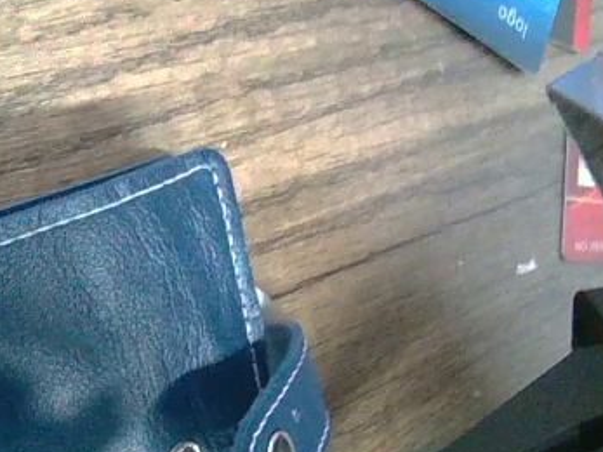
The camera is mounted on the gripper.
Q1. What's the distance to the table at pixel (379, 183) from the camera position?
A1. 17.1cm

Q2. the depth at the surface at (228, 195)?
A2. 12.0cm

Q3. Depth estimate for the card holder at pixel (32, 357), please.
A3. 10.0cm

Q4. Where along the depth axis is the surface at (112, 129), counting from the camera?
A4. 13.2cm

